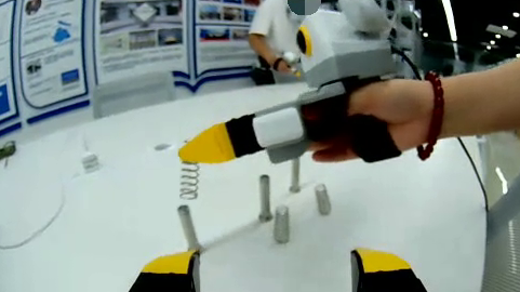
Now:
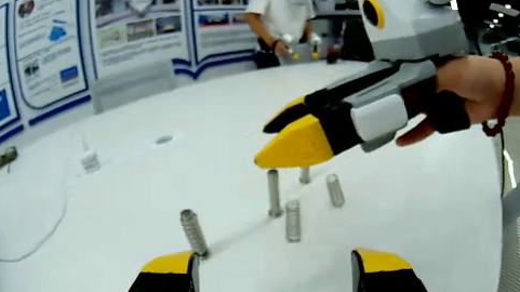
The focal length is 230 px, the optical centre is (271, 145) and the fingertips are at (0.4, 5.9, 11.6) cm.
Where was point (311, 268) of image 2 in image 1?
[299, 269]
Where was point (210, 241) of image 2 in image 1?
[201, 239]
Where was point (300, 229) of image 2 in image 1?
[289, 234]
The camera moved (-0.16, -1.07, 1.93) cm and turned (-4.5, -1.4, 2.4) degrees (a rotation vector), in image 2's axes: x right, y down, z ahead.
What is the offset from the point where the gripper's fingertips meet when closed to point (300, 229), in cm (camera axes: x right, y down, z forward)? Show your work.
Same point in image 1: (289, 234)
Lens distortion: small
Without the rotation = (289, 234) rotated by (4.5, 1.4, -2.4) degrees = (297, 213)
Parallax in y = 213 - 229 = -16 px
Pixels from centre = 213 - 145 = 68 px
Depth = (focal length × move down - pixels from centre × move ahead) / parallax = (230 × (-1.07) - 68 × 1.93) / (-16) = (-246.1 - 131.24) / (-16) = -377.34 / (-16) = 23.6 cm
Right of the camera ≈ 3.2 cm
Down from the camera ≈ 9.2 cm
Offset = (right, down, depth) - fingertips = (3.2, 9.2, 23.6) - (0.4, 5.9, 11.6) = (2.8, 3.3, 12.0) cm
Between the fingers? no
